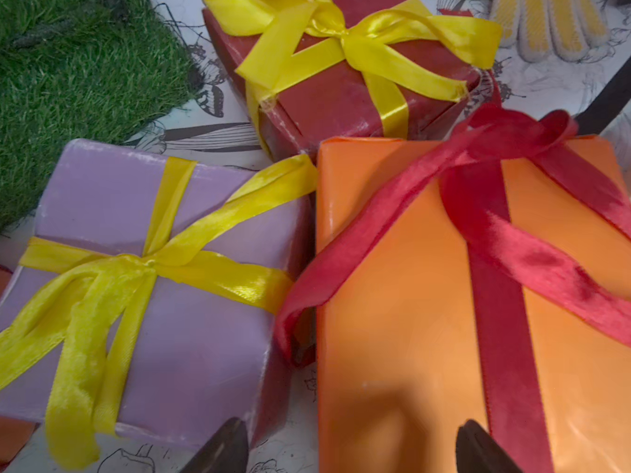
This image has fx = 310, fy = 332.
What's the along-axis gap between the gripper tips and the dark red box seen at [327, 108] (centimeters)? The dark red box seen at [327, 108]: 14.3 centimeters.
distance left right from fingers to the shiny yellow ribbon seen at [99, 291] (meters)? Maybe 0.111 meters to the left.
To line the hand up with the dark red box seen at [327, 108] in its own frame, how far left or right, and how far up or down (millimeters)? It's 16 millimeters to the left and 78 millimeters up.
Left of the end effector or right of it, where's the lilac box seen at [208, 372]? It's left for the lilac box seen at [208, 372].
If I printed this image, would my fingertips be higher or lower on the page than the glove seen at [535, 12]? In the image, the fingertips appear lower than the glove seen at [535, 12].
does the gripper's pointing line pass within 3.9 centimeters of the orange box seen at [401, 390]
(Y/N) Y
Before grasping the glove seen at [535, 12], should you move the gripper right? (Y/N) Y
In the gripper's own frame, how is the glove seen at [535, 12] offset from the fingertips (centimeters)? In gripper coordinates, the offset from the fingertips to the glove seen at [535, 12] is 18.6 centimeters to the right, 15.3 centimeters up and 33.0 centimeters forward.
